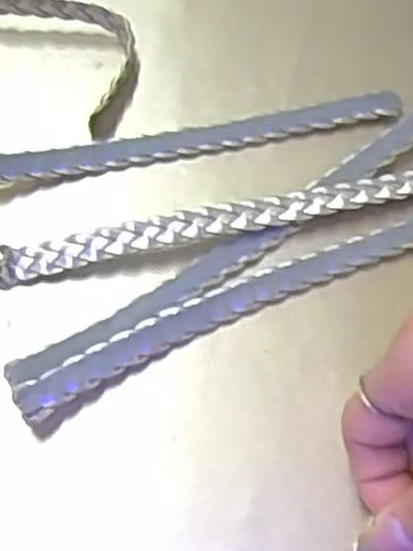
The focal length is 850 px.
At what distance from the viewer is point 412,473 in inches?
10.40

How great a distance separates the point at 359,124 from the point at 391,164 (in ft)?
0.076

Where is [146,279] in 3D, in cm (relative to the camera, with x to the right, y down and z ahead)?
(-2.3, 0.2, 31.7)

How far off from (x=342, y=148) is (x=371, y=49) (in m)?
0.054

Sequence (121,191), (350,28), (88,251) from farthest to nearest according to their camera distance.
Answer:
(350,28)
(121,191)
(88,251)

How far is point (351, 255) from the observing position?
1.030 ft

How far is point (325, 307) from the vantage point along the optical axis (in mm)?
308

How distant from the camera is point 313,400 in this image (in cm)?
28.8

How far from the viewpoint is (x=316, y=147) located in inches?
13.51

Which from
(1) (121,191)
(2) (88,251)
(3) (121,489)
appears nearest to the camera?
(3) (121,489)

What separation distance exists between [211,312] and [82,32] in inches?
5.64

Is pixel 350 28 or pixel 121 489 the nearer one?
pixel 121 489

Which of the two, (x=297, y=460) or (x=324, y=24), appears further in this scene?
(x=324, y=24)

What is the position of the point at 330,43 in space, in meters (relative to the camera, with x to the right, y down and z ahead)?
(0.053, -0.100, 0.369)

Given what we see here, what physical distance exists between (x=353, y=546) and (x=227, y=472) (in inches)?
1.77

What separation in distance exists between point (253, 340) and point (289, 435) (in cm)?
3.6

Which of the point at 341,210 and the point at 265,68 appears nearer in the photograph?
the point at 341,210

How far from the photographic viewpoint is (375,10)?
1.263 ft

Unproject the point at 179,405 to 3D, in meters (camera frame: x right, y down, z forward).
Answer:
(-0.009, 0.044, 0.285)

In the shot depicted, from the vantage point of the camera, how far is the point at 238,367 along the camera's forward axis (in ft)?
0.964

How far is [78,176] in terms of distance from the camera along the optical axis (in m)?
0.325

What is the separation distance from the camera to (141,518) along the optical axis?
0.267m

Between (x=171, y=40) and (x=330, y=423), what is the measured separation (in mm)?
180
